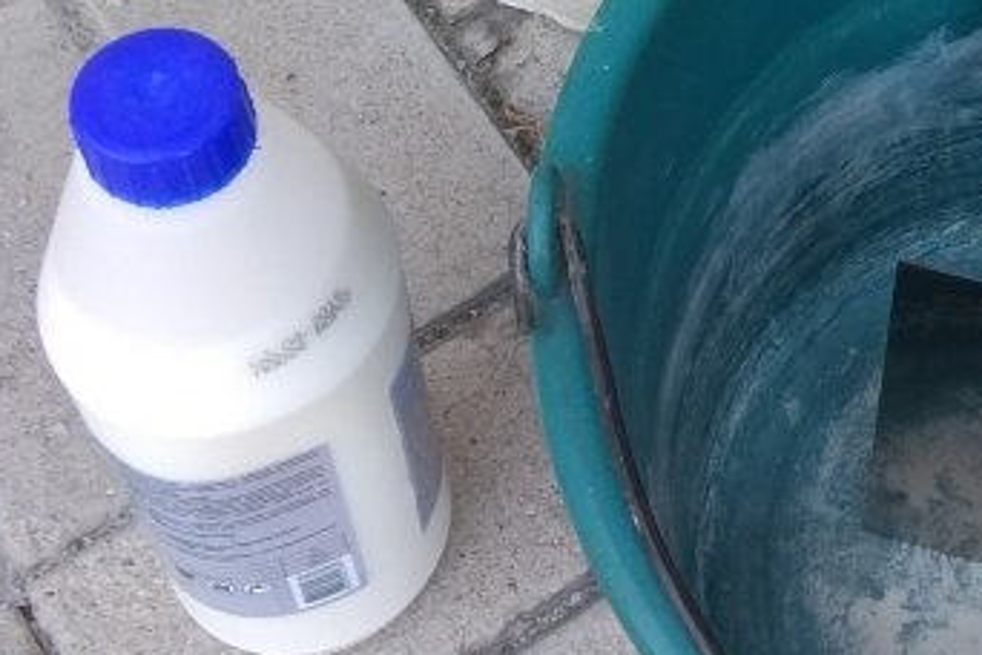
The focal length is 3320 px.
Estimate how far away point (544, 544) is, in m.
1.023
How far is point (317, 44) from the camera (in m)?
1.129
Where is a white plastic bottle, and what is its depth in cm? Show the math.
Pixel: (245, 351)
Endpoints: (130, 35), (348, 644)
Size in pixels = √((348 - 130)² + (644 - 35)²) = 647 px
Real size ≈ 16.7 cm
Depth = focal length × real size / size in pixels = 3320 × 16.7 / 647 = 85.7 cm
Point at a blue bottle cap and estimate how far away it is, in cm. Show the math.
Pixel: (162, 116)
Endpoints: (70, 90), (254, 145)
Size in pixels = √((254 - 70)² + (145 - 90)²) = 192 px
Real size ≈ 4.6 cm
Depth = focal length × real size / size in pixels = 3320 × 4.6 / 192 = 79.5 cm
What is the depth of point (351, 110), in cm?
111.3
